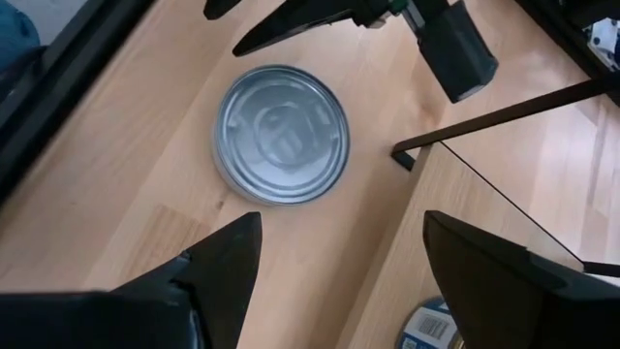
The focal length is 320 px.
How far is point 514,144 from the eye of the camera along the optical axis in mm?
329

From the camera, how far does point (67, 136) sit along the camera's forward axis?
0.174 m

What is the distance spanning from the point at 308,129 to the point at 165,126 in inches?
3.76

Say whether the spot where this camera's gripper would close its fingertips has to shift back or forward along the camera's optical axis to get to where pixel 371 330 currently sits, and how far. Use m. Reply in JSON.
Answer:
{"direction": "forward", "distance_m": 0.077}

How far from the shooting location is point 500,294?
2.76 inches

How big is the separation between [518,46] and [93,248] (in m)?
0.433

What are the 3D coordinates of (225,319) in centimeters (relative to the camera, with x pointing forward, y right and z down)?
(7.7, -2.1, 3.5)

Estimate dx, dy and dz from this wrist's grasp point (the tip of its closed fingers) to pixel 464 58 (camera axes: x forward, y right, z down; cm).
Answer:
(1.1, 4.8, -6.3)

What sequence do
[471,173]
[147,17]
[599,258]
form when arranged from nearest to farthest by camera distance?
1. [147,17]
2. [471,173]
3. [599,258]

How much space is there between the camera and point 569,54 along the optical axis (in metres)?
0.384

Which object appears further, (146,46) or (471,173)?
(471,173)

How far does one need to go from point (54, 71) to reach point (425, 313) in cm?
25.4

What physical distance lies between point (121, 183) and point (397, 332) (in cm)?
18.6

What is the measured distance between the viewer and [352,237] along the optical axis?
239mm

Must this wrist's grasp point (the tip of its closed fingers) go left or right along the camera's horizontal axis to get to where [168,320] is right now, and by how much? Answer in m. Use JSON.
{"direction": "left", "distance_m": 0.034}

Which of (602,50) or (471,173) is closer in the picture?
(471,173)

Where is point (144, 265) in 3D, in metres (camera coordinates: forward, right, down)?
(0.182, -0.096, 0.052)

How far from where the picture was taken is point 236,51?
0.173 metres

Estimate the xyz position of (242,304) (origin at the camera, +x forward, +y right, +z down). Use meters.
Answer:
(0.089, -0.019, 0.036)

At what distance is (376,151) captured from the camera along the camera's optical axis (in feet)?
0.842

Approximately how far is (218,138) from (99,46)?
0.279 feet

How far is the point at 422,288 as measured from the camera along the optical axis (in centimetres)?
20.4

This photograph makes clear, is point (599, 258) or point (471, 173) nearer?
point (471, 173)

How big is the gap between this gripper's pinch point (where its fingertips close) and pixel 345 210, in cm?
13.1

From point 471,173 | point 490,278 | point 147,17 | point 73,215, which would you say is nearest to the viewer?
point 490,278

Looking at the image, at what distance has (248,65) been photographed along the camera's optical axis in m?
0.221

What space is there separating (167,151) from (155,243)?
5.5 centimetres
